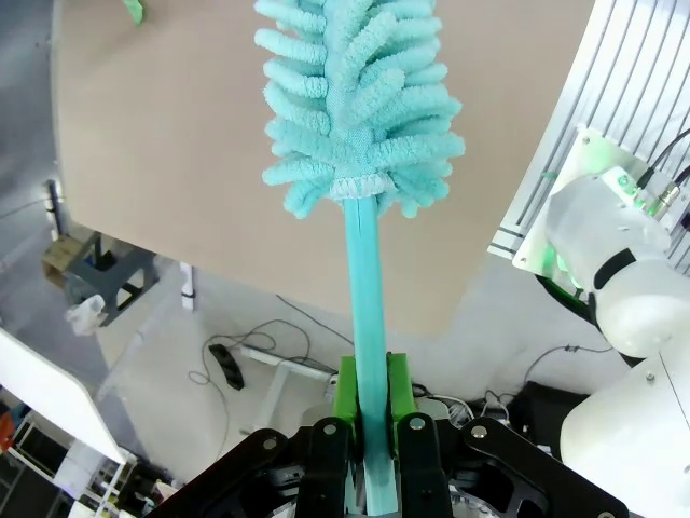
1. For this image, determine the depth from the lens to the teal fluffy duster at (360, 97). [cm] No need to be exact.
10
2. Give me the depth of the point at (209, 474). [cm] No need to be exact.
9
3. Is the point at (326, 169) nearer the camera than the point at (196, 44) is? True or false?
true
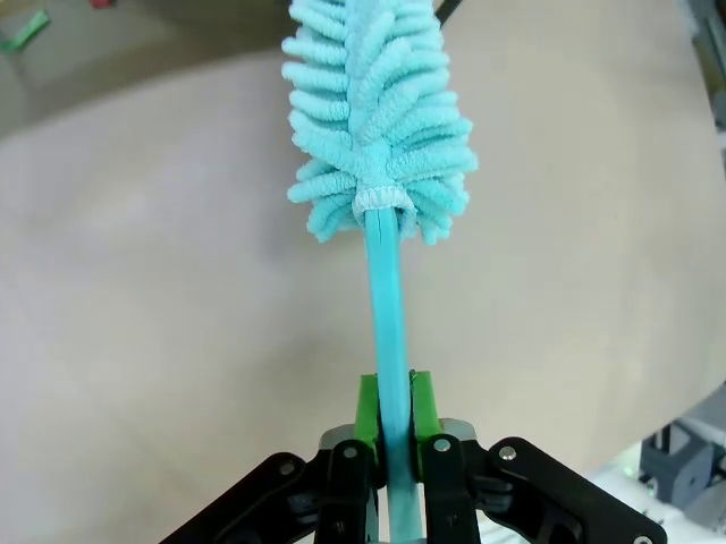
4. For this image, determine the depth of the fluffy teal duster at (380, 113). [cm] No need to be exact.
11
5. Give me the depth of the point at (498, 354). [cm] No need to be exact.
31
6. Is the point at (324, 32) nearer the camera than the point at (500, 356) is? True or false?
true
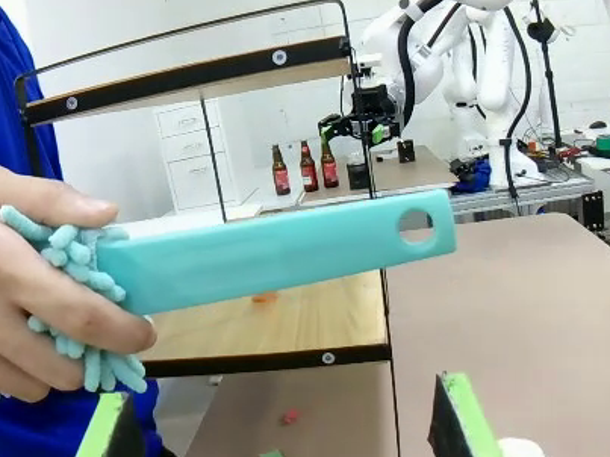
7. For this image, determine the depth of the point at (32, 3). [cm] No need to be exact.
205
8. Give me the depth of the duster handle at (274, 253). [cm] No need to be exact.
20
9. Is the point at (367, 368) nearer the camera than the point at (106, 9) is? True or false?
true
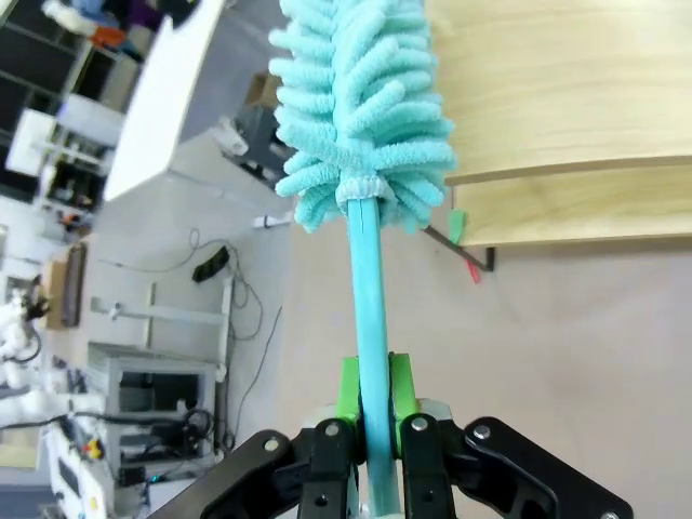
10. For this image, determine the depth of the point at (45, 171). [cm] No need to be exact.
371
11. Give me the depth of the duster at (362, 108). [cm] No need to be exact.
12
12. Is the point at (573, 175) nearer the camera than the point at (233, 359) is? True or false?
true
